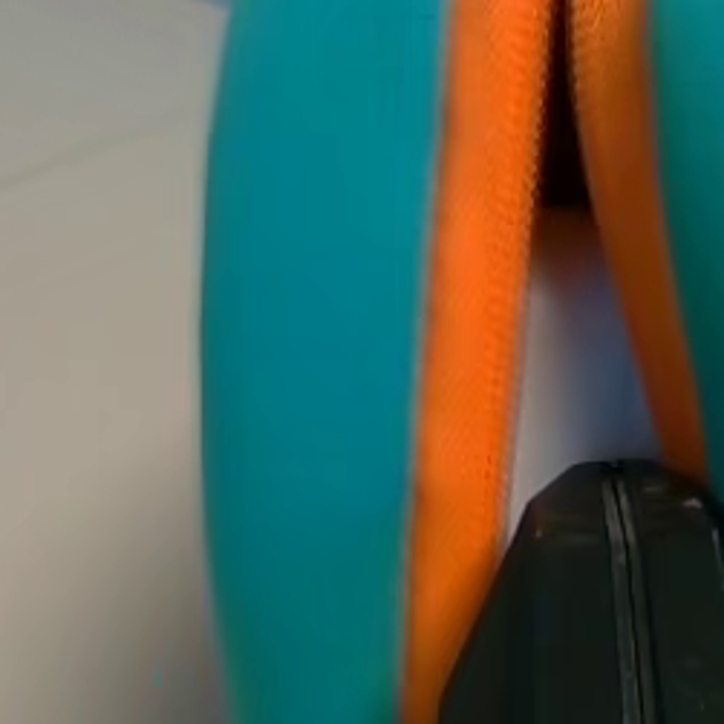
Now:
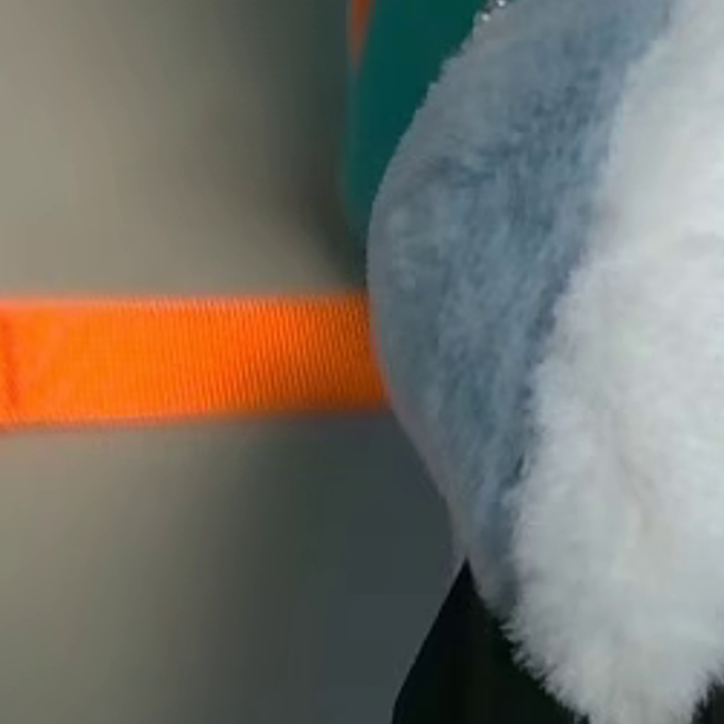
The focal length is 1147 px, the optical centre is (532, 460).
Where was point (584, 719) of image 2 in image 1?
moved
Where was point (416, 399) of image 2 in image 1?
moved
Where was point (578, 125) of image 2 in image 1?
out of view
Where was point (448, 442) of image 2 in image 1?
moved
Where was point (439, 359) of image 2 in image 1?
moved
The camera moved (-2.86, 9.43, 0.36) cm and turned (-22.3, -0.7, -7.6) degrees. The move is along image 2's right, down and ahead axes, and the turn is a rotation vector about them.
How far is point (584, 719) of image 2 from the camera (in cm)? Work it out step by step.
In image 1: it moved, so can't triangulate
Estimated depth ≈ 8.5 cm
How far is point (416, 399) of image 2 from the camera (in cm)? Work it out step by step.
In image 1: it moved, so can't triangulate
Estimated depth ≈ 9.8 cm
